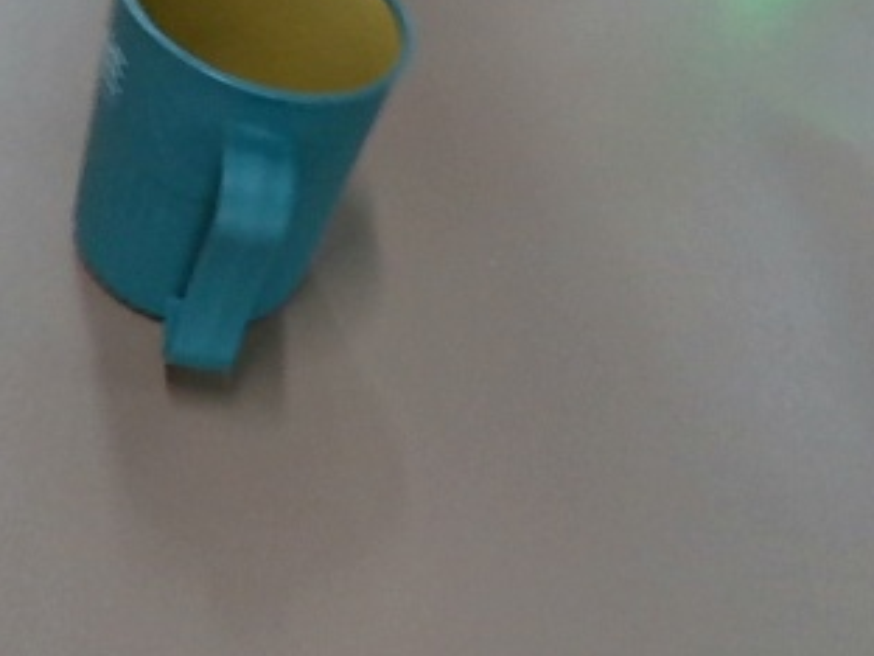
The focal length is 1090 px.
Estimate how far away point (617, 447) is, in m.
0.35
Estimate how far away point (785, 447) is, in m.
0.38
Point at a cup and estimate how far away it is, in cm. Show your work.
Position in the image: (245, 121)
Edge pixels: (98, 80), (340, 197)
Size in the image = √((340 - 98)² + (197 - 80)²) = 269 px
Actual size ≈ 7.2 cm
Depth = focal length × actual size / size in the image = 1090 × 7.2 / 269 = 29.2 cm
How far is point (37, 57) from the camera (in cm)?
39.0
